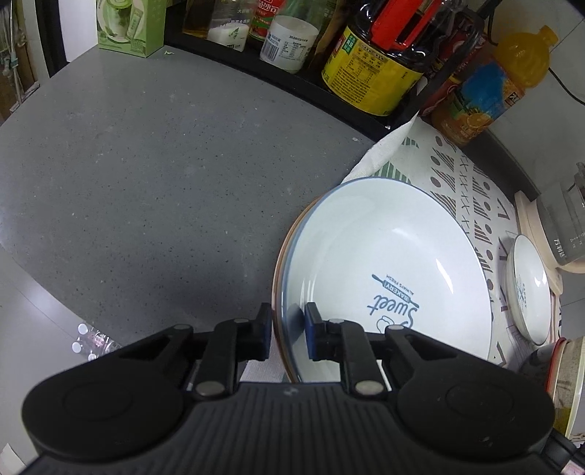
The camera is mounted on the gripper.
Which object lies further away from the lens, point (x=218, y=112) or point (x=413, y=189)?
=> point (x=218, y=112)
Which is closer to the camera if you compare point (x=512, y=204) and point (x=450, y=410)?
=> point (x=450, y=410)
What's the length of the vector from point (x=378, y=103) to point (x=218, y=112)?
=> 17 cm
